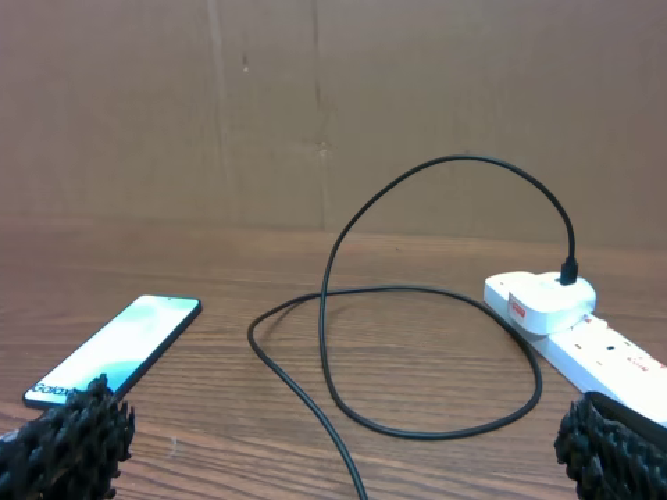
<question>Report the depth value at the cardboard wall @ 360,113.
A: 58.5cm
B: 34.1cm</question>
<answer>A</answer>
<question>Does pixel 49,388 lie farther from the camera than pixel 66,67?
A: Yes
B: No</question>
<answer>B</answer>
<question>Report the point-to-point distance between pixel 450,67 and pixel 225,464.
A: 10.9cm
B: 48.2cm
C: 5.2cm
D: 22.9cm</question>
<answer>B</answer>
